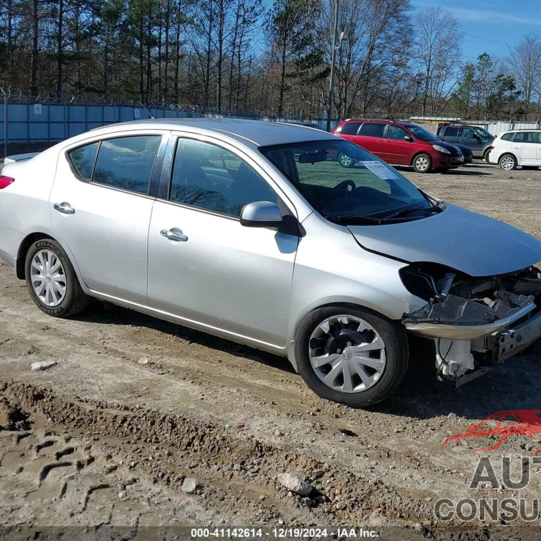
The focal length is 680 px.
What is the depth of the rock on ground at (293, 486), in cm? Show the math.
Edges: (278, 475), (310, 493)
Physical size: about 18.5 cm
Apparent size = sqrt((310 - 278)^2 + (493 - 475)^2) = 37 px
Depth = focal length * physical size / apparent size = 680 * 18.5 / 37 = 340.0 cm
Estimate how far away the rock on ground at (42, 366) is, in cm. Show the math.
Edges: (30, 367), (57, 364)
Physical size: about 19.4 cm
Apparent size = sqrt((57 - 30)^2 + (367 - 364)^2) = 27 px
Depth = focal length * physical size / apparent size = 680 * 19.4 / 27 = 488.6 cm
